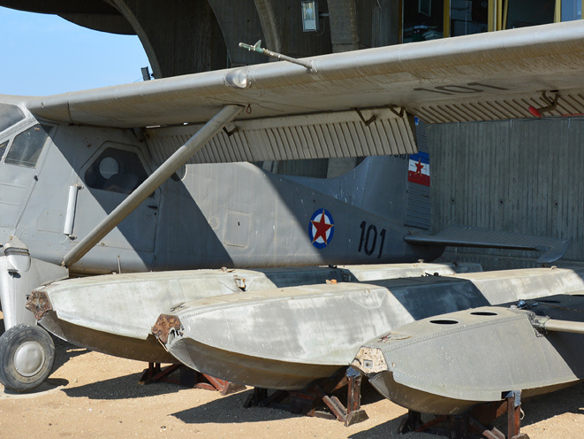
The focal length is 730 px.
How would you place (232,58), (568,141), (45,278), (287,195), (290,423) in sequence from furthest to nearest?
(232,58), (568,141), (287,195), (45,278), (290,423)

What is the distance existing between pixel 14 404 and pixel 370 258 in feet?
18.4

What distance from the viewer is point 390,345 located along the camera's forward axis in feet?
15.5

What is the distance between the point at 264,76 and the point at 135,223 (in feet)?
9.38

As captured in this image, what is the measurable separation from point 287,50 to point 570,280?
24.3ft

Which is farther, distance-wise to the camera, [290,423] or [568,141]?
[568,141]

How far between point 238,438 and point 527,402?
2.51 meters

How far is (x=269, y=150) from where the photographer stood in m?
7.87

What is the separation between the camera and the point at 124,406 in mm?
6224

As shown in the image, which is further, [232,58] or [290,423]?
[232,58]

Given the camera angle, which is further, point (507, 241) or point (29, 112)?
point (507, 241)

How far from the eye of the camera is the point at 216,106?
721 centimetres

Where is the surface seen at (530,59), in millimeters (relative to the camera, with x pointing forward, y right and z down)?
(5046, 1654, -1108)

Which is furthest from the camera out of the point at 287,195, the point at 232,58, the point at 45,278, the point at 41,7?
the point at 41,7

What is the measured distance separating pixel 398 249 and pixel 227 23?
7406 millimetres

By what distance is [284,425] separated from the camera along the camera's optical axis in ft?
18.5

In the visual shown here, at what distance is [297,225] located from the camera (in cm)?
966

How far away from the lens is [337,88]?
6179mm

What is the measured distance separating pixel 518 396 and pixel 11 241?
4910 millimetres

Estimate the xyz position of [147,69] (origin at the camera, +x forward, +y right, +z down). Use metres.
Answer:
(20.94, -4.18, -4.35)

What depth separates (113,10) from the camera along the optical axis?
2460 cm

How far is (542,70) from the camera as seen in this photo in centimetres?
524

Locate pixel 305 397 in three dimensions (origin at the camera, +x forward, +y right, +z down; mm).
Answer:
(5957, 105, 1436)
